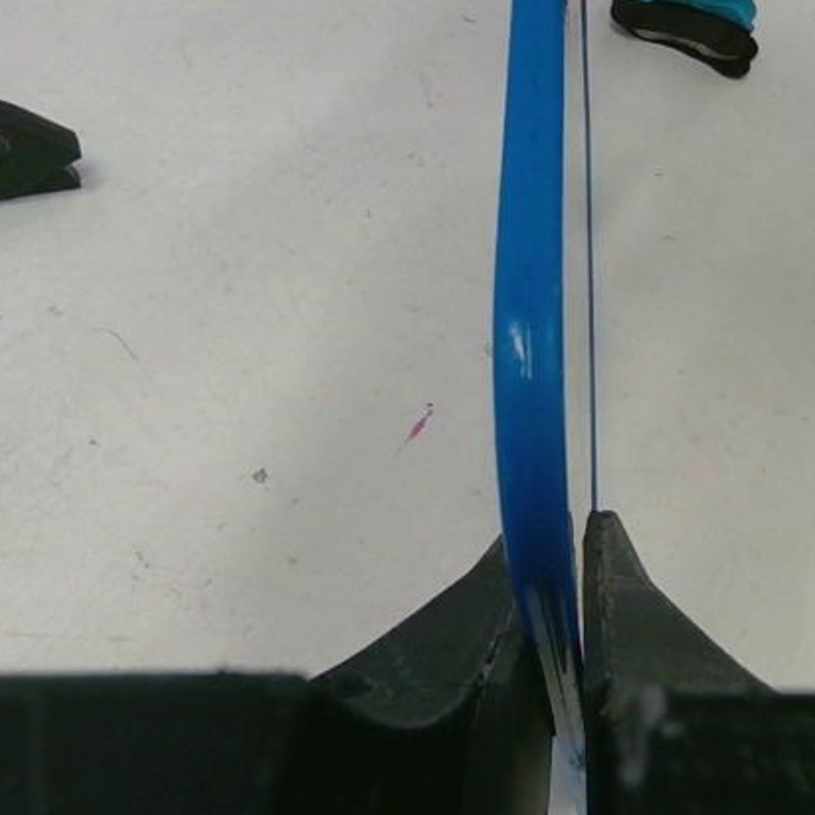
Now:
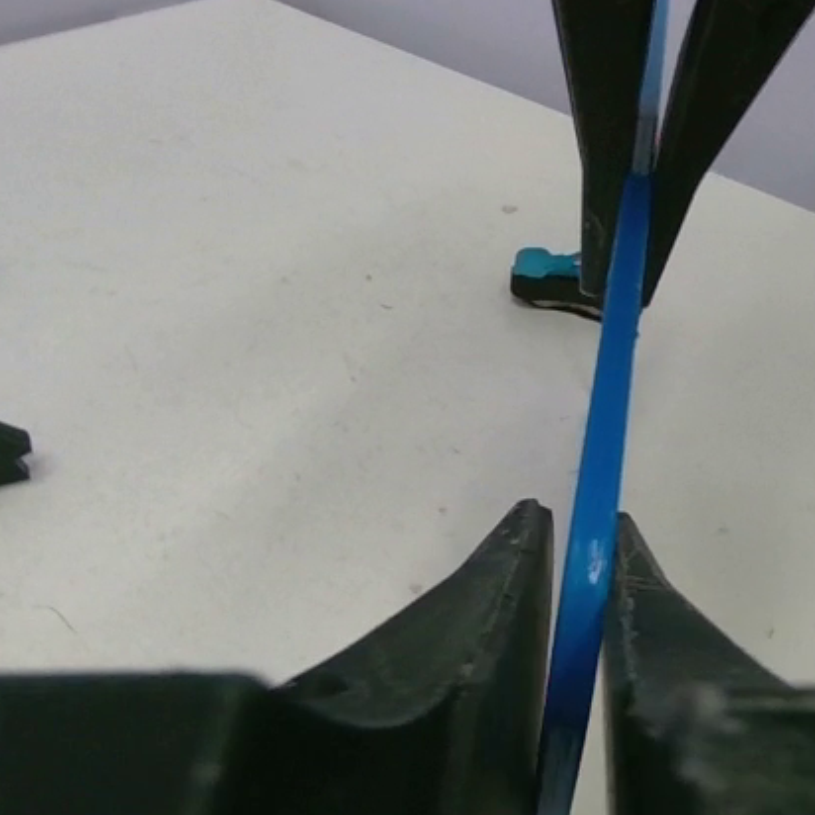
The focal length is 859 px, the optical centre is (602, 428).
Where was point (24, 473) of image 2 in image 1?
[75, 181]
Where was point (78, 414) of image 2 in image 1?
[128, 116]
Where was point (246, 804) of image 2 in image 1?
on the gripper
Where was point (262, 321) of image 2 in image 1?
[328, 23]
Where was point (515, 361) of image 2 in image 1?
[610, 100]
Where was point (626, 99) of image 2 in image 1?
moved
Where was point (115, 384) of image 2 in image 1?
[168, 84]
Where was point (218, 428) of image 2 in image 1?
[281, 147]
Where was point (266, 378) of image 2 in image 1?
[333, 94]
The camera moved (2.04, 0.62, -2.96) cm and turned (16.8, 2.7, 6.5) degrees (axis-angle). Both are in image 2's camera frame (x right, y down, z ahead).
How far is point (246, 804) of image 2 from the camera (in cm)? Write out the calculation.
In image 1: it moves with the camera, so can't triangulate
Depth by eye ≈ 3.9 cm
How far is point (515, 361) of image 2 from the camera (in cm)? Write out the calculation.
In image 1: (610, 100)
Lens distortion: small
With the camera's turn undone = (610, 100) rotated by (-16.8, -2.7, -6.5) degrees = (549, 369)
Parallax in x = 549 - 515 = 34 px
Pixels from centre = 549 - 602 = -53 px
Depth = (focal length * move right - pixels from centre * move ahead) / parallax = (859 * 2.04 - (-53) * (-2.96)) / 34 = (1752.36 - 156.88) / 34 = 1595.48 / 34 = 46.9 cm
